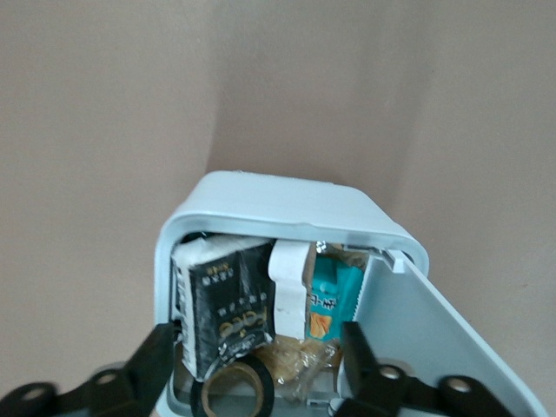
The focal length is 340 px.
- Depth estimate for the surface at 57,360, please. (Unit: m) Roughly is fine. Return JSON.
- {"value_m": 0.33}
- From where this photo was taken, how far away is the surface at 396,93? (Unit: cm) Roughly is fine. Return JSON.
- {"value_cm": 26}
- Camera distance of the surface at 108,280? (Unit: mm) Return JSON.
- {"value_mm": 306}
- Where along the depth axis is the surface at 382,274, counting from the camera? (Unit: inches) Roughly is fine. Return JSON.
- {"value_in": 8}
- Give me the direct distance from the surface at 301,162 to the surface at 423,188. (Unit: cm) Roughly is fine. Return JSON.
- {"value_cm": 11}
